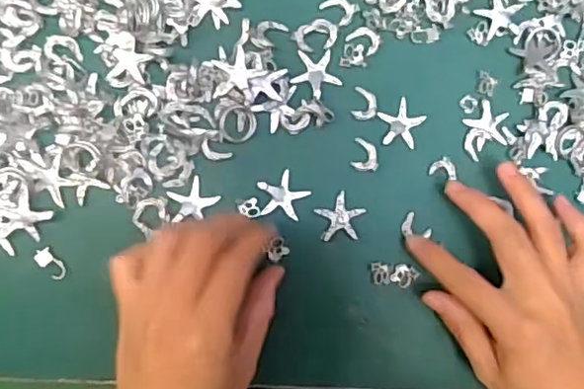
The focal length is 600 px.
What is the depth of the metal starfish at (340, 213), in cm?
34.3
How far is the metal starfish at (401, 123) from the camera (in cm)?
34.8
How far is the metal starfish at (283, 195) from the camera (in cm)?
33.9
